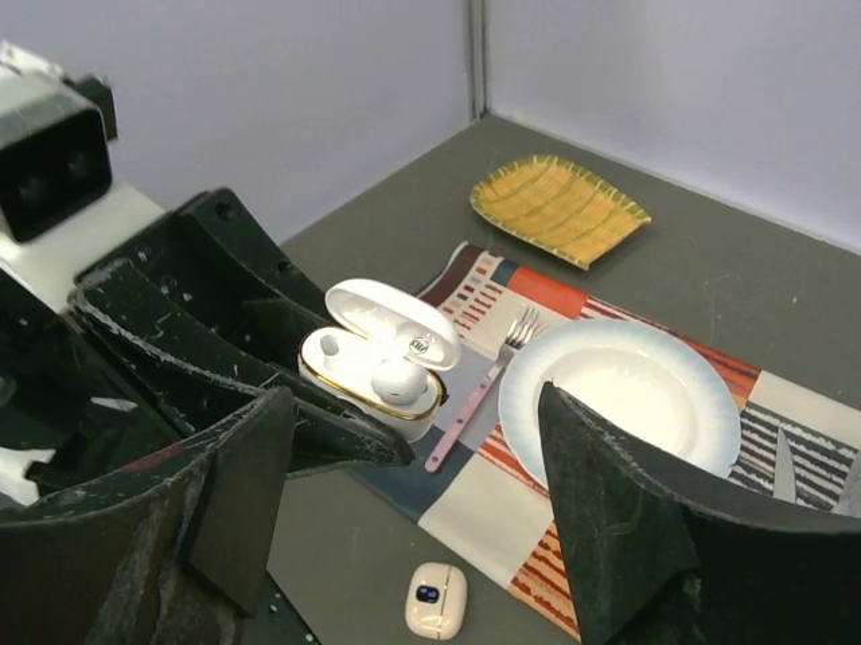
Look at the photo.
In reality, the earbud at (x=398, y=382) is 0.7 inches wide.
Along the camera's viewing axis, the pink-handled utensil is 23.2 inches out.
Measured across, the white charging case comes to 1.9 inches.
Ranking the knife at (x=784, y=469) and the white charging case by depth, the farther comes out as the knife.
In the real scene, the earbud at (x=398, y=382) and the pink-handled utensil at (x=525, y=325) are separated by 17.0 inches, point to point.
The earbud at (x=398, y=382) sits 6.9 inches from the camera.
